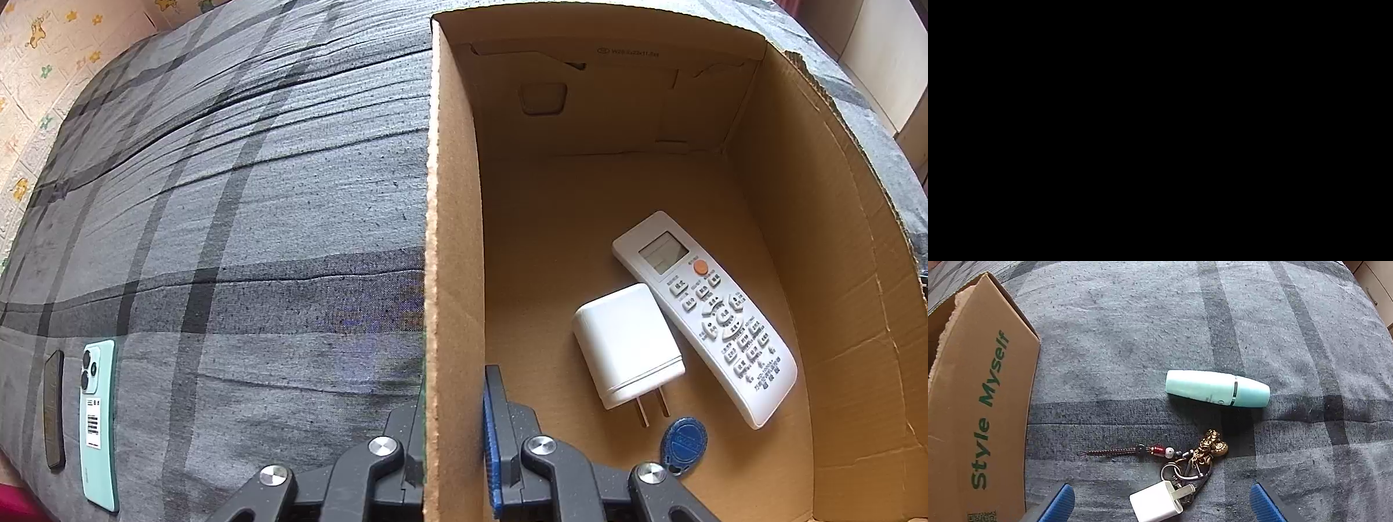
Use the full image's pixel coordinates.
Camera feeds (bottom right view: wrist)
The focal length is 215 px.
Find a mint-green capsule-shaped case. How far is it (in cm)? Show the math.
Location: (1218, 388)
Edge pixels: (1215, 404), (1220, 372)
Apparent size = √((1220 - 1215)² + (404 - 372)²) = 32 px
Real size ≈ 2.6 cm
Depth = focal length × real size / apparent size = 215 × 2.6 / 32 = 17.5 cm
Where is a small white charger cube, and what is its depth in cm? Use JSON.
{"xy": [1155, 504], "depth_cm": 14.2}
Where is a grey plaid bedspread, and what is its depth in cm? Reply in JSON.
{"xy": [1167, 320], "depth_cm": 20.2}
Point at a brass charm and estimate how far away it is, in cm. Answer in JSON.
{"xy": [1195, 462], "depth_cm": 16.7}
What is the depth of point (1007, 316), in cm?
13.5
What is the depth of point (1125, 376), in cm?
18.8
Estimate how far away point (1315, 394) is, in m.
0.18
